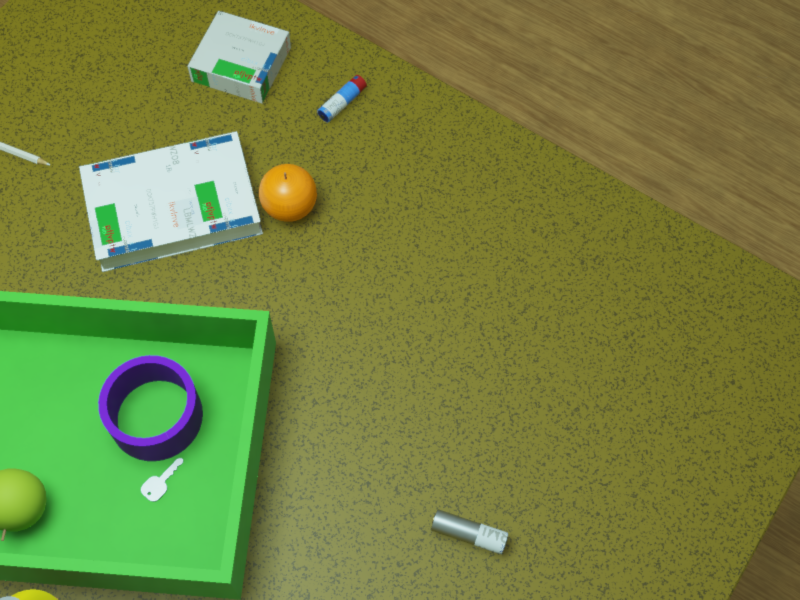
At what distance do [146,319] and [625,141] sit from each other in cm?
136.6

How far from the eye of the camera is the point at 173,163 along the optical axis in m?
1.18

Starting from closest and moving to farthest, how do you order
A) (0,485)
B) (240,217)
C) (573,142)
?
(0,485), (240,217), (573,142)

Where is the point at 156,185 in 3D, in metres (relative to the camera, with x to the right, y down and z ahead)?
(-0.261, -0.123, 1.163)

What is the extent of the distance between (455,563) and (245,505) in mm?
204

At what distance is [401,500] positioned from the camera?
104.5 centimetres

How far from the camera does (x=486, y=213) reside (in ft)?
3.89

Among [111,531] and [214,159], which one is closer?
[111,531]

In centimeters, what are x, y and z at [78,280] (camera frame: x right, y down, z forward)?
(-33.9, -2.1, 114.3)

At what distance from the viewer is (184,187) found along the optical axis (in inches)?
45.77

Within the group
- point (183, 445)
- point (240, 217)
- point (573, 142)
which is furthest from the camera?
point (573, 142)

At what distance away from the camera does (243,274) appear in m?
1.15

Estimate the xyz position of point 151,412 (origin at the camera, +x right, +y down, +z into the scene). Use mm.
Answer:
(-247, 112, 1077)

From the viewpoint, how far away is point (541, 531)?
1.03 meters

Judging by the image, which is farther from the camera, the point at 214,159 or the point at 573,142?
the point at 573,142

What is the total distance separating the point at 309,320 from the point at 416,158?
23.0cm

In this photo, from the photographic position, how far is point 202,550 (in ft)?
3.34

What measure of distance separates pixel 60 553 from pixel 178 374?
19.8 centimetres

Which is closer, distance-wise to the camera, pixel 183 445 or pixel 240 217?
pixel 183 445

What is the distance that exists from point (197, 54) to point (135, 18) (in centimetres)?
11.8

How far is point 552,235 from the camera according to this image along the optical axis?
1.17m

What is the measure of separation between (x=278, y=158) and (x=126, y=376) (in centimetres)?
31.0

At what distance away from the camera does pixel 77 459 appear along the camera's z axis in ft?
3.46
